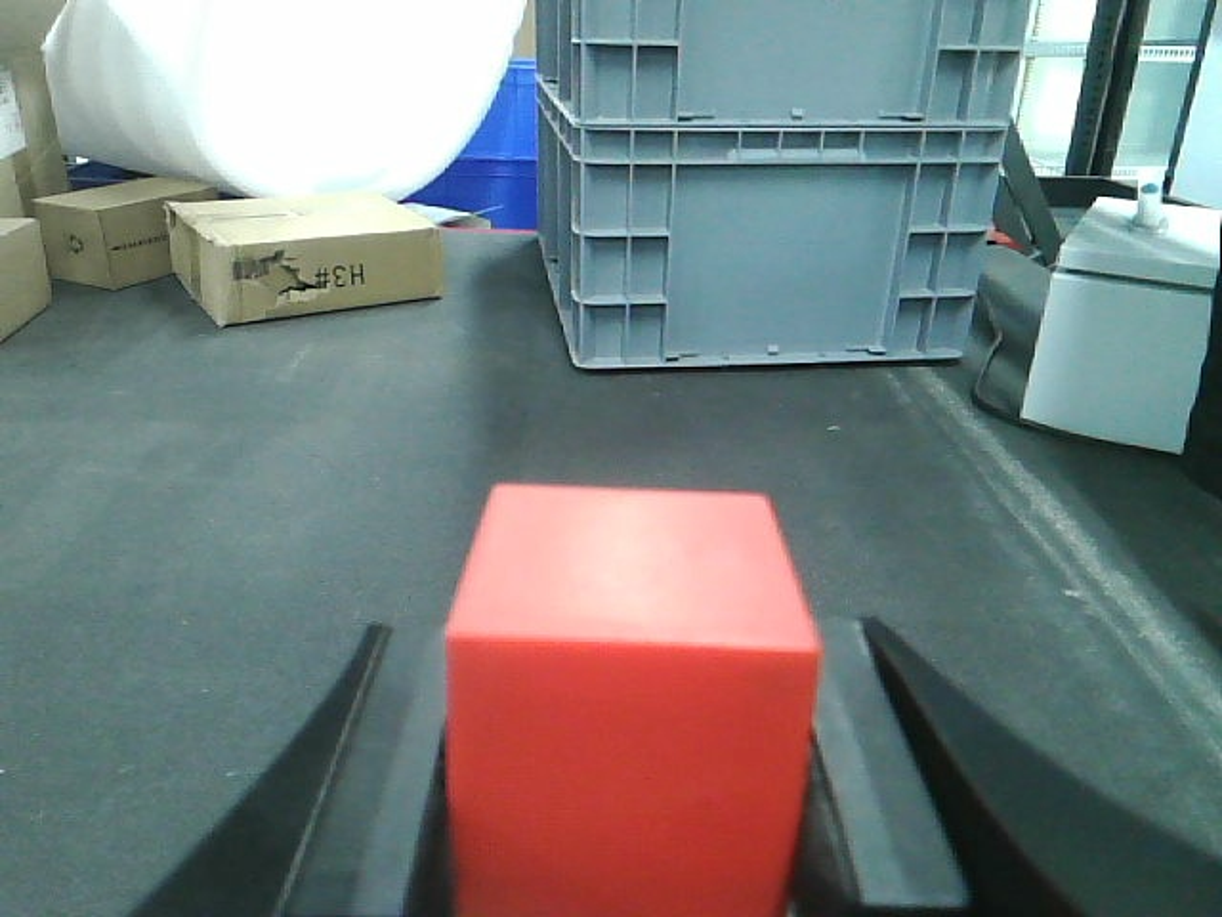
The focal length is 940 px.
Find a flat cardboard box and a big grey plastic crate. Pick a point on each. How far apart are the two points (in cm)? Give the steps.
Flat cardboard box: pixel (306, 258), depth ≈ 100.4 cm
Big grey plastic crate: pixel (762, 193), depth ≈ 84.1 cm
Gap across the image ≈ 45.8 cm
Depth gap = 100.4 - 84.1 = 16.3 cm
Straight-line distance = sqrt(gap across the image^2 + depth gap^2) = sqrt(45.8^2 + 16.3^2) = 48.6 cm
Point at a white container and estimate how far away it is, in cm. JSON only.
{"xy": [1125, 325], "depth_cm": 72.0}
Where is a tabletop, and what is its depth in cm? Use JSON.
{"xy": [228, 556], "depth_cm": 59.6}
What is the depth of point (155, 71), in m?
1.110
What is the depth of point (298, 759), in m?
0.085
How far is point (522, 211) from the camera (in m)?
1.617
